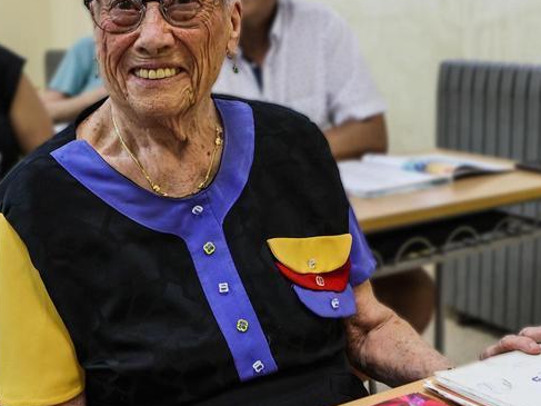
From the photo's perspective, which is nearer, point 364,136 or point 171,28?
point 171,28

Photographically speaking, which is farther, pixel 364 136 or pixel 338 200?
pixel 364 136

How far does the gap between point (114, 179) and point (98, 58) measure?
172 millimetres

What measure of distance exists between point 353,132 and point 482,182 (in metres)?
0.52

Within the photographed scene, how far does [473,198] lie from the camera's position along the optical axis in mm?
2205

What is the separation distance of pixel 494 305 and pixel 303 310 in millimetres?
2338

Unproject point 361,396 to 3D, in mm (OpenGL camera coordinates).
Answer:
(123, -260, -1251)

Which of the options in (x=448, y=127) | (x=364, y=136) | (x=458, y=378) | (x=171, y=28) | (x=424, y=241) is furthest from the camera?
(x=448, y=127)

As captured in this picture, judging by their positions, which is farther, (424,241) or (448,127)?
(448,127)

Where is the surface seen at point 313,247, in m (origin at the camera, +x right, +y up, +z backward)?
(0.06, -0.06, -1.30)

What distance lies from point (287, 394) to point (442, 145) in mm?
2440

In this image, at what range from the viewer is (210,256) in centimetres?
121

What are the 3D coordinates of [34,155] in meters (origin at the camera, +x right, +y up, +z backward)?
(-0.30, 0.06, -1.22)

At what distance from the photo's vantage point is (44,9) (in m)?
6.03

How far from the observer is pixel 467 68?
335 centimetres

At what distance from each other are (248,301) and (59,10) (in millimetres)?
5098

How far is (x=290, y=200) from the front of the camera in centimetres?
130

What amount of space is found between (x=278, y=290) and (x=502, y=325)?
95.1 inches

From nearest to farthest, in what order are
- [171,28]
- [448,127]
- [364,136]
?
[171,28] < [364,136] < [448,127]

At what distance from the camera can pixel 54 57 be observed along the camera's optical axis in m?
5.54

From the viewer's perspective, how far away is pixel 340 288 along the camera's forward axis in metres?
1.31

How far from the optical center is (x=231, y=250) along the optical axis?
1226 mm

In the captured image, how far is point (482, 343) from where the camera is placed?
3.44 metres
